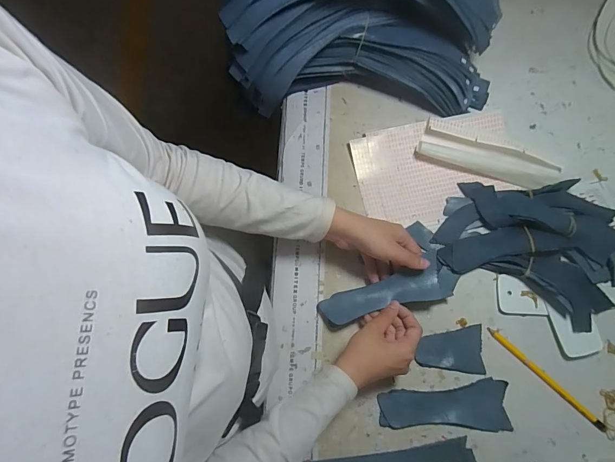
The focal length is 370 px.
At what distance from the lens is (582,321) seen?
0.45 meters

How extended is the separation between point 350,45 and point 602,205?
41.6cm

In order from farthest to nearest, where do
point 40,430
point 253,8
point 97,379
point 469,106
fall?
point 469,106
point 253,8
point 97,379
point 40,430

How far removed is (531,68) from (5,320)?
68.8 cm

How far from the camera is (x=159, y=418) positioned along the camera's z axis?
0.19 meters

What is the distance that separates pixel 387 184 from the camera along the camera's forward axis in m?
0.52

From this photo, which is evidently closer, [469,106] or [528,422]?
[528,422]

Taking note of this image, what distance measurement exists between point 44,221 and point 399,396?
422mm

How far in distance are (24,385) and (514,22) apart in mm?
733

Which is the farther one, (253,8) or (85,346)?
(253,8)

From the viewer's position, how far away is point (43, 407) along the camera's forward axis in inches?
6.01

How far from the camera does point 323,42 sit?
473 mm

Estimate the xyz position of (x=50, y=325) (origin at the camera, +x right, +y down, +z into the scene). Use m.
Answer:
(-0.109, 0.040, 0.159)

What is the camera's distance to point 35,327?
154mm

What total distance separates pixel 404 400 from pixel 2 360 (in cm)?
41.7

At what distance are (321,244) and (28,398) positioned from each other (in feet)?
1.24

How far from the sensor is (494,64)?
0.56m

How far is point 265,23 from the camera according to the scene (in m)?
0.41

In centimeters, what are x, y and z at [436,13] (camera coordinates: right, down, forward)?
(15.6, -26.1, 44.6)

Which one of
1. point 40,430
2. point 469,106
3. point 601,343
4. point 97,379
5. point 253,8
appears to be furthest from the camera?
point 469,106

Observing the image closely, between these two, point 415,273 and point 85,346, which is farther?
point 415,273

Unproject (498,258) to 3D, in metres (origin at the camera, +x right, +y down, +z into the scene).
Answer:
(0.252, 0.036, 0.471)

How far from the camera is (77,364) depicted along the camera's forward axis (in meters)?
0.17
